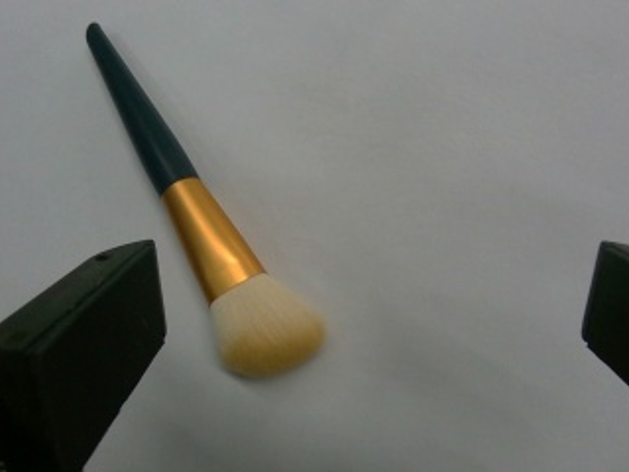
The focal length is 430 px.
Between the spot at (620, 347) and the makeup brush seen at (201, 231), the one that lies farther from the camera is the makeup brush seen at (201, 231).
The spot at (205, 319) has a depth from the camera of 160 mm.
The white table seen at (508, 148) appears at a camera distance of 172 mm.
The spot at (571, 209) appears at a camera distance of 162 mm.
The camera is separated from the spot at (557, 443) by 139 mm.
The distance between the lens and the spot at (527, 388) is 144 mm.
